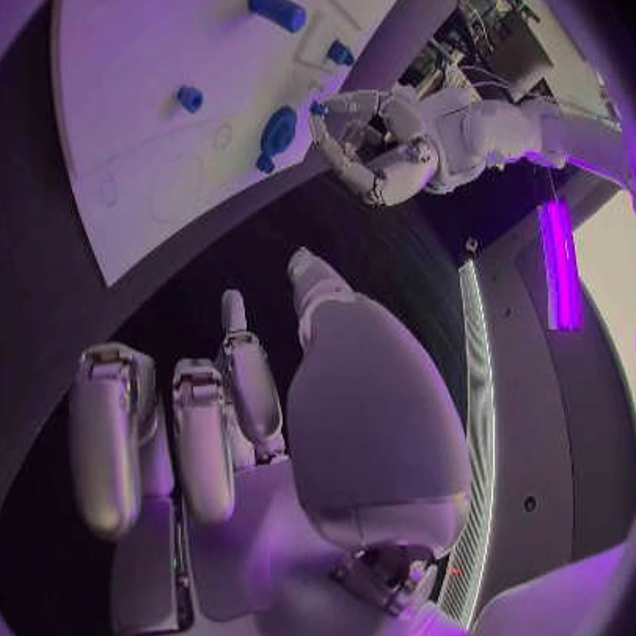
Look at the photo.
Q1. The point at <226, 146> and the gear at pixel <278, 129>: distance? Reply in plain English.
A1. The vector from the point at <226, 146> to the gear at pixel <278, 129> has a length of 7.7 cm.

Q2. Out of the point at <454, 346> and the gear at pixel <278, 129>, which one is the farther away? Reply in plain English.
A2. In terms of distance to the camera, between the point at <454, 346> and the gear at pixel <278, 129> the larger belongs to the point at <454, 346>.

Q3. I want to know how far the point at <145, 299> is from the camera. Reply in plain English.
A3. In camera coordinates, the point at <145, 299> has a depth of 22.6 cm.

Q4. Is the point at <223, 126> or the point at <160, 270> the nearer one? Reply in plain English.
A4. In the comparison between the point at <223, 126> and the point at <160, 270>, the closer to the camera is the point at <223, 126>.

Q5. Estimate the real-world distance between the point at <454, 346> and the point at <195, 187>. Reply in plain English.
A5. The direct distance between the point at <454, 346> and the point at <195, 187> works out to 218.7 cm.

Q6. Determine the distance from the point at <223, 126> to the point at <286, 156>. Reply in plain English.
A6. The distance separating the point at <223, 126> and the point at <286, 156> is roughly 18.1 cm.

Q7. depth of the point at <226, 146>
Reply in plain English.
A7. In camera coordinates, the point at <226, 146> has a depth of 18.7 cm.

